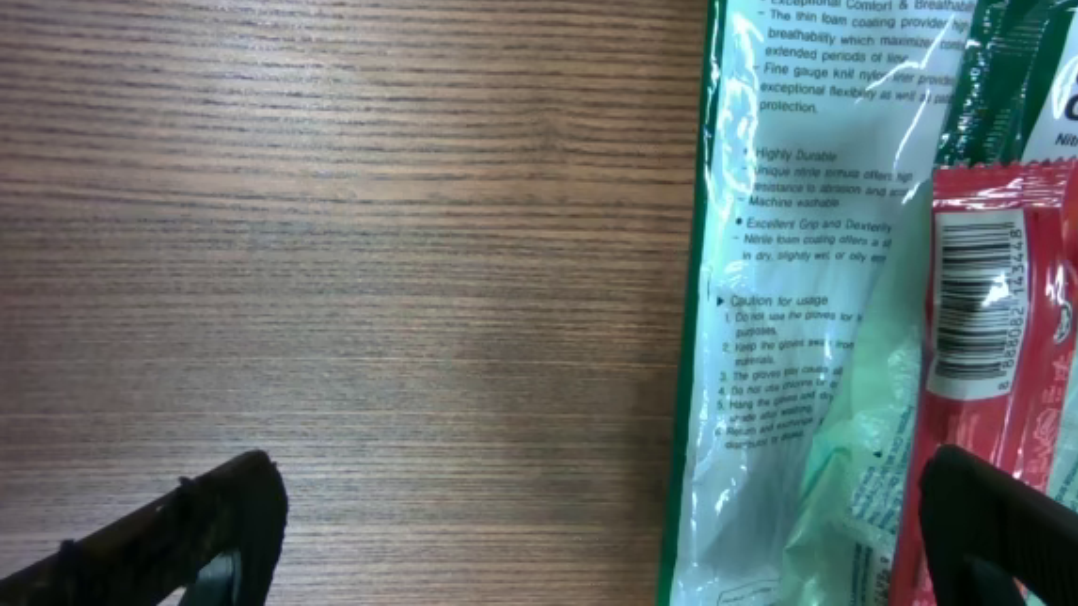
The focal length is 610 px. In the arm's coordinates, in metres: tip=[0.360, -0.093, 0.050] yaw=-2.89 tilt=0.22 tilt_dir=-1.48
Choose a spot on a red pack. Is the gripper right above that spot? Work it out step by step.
Red pack: pixel (1009, 251)
Going straight down, the gripper lands at: (593, 346)
Offset right in the image: about 0.067 m
Offset up in the image: about 0.034 m
Image right, in the arm's axes = (cos(yaw), sin(yaw)) = (cos(-2.89), sin(-2.89)) = (-0.969, -0.249)
Image up, in the arm's axes = (-sin(yaw), cos(yaw)) = (0.249, -0.969)
Move = offset right * image right + offset up * image up = 0.067 * (-0.969, -0.249) + 0.034 * (0.249, -0.969) = (-0.056, -0.050) m
Target = tip + move = (0.360, -0.093) + (-0.056, -0.050) = (0.304, -0.143) m
Length of the move = sqrt((-0.056)^2 + (-0.050)^2) = 0.075 m
Lined up (within 0.02 m)? 0.075 >= 0.02, so no
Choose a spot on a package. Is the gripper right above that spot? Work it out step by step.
Package: pixel (838, 23)
Going straight down, the gripper lands at: (593, 346)
Offset right in the image: about 0.049 m
Offset up in the image: about 0.075 m
Image right, in the arm's axes = (cos(yaw), sin(yaw)) = (cos(-2.89), sin(-2.89)) = (-0.969, -0.249)
Image up, in the arm's axes = (-sin(yaw), cos(yaw)) = (0.249, -0.969)
Move = offset right * image right + offset up * image up = 0.049 * (-0.969, -0.249) + 0.075 * (0.249, -0.969) = (-0.029, -0.085) m
Target = tip + move = (0.360, -0.093) + (-0.029, -0.085) = (0.331, -0.178) m
Length of the move = sqrt((-0.029)^2 + (-0.085)^2) = 0.090 m
Lined up (within 0.02 m)? 0.090 >= 0.02, so no
